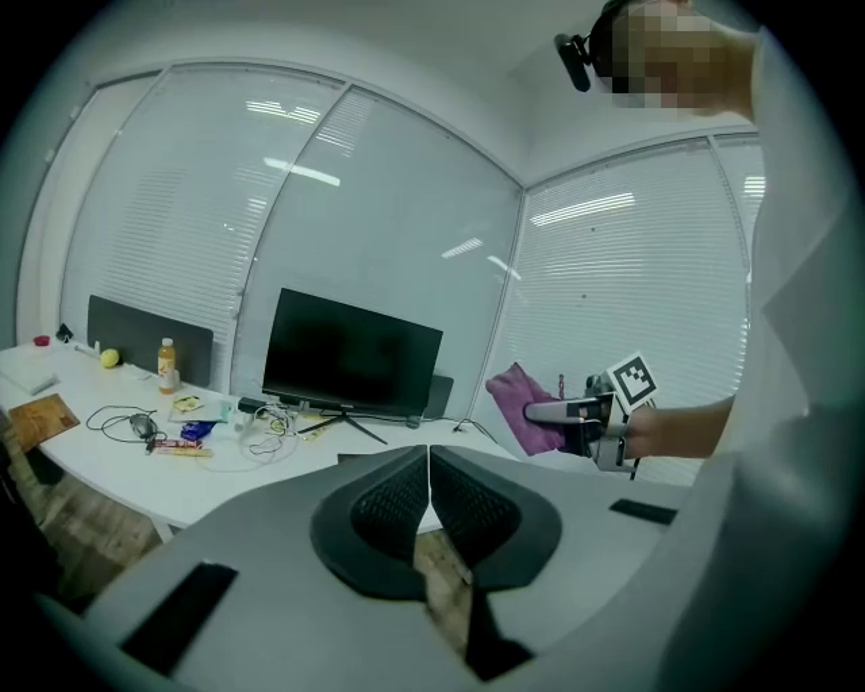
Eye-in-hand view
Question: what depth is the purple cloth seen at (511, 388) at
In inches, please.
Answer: 11.4 in

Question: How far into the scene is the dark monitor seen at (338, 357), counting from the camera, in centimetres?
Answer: 67.2 cm

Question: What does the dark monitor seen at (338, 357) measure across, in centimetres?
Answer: 36.7 cm

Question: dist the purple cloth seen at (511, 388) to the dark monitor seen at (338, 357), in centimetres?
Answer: 58.3 cm

